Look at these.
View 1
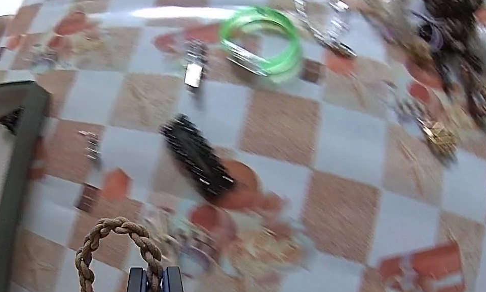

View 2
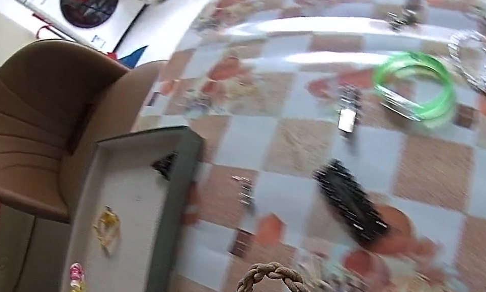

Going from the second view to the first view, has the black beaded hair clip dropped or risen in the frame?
risen
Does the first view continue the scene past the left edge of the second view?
no
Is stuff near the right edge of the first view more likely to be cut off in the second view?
yes
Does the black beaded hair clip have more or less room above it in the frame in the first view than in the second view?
less
